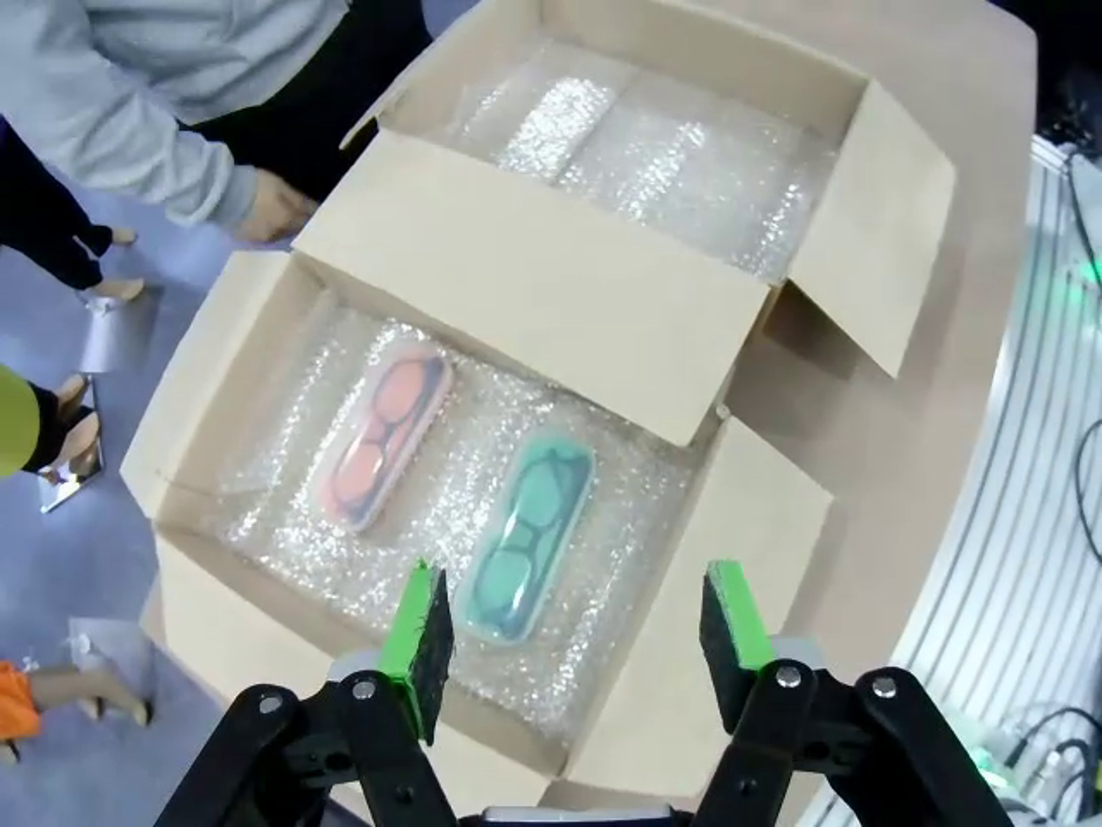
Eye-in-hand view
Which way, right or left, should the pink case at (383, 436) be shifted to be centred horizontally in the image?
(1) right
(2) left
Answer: 1
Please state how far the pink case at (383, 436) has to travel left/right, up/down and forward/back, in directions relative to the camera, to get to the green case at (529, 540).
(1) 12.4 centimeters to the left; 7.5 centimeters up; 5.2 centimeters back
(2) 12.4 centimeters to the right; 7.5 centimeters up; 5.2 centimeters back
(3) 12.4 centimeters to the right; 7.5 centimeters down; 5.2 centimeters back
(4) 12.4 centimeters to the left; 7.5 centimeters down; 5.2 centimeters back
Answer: 3
